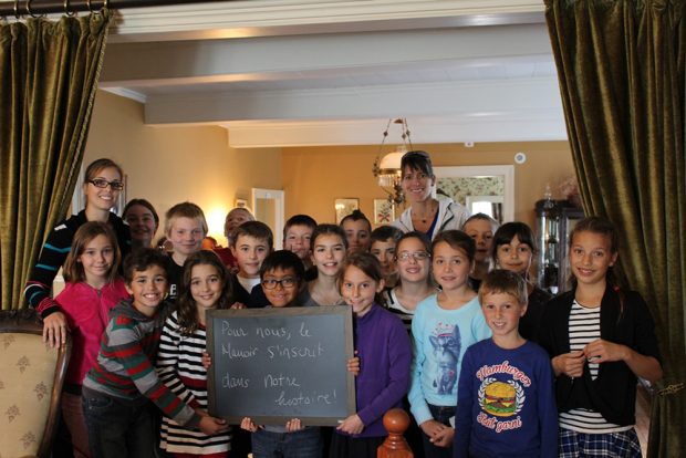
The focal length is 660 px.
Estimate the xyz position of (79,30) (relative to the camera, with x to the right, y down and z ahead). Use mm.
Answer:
(-1064, -801, 2652)

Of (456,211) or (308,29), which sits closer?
(308,29)

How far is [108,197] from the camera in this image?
2.66 m

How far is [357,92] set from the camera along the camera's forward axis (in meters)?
5.77

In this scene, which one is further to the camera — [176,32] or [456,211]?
[456,211]

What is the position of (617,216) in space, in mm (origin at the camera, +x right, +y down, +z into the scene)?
(960, -44, 2297)

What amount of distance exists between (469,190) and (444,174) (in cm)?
45

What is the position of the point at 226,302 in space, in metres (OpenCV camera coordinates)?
(-0.43, 0.27, 2.43)

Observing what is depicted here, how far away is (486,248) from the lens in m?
2.95

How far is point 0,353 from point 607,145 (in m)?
2.30

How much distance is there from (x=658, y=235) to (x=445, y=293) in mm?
759

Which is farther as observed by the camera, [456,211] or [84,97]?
[456,211]

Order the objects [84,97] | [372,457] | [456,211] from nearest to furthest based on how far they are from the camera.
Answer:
[372,457] → [84,97] → [456,211]

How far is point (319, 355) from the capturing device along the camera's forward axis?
2199 mm

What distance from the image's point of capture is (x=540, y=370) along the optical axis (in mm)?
1997

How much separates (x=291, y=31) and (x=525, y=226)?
1.24 meters

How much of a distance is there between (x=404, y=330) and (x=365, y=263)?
26 cm

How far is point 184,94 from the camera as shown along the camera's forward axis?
237 inches

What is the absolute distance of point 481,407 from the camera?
2.05 m

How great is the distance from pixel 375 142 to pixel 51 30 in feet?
17.5

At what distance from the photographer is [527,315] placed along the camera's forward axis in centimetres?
232

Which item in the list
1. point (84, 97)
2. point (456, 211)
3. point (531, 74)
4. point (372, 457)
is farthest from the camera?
point (531, 74)

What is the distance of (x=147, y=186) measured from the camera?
20.0ft
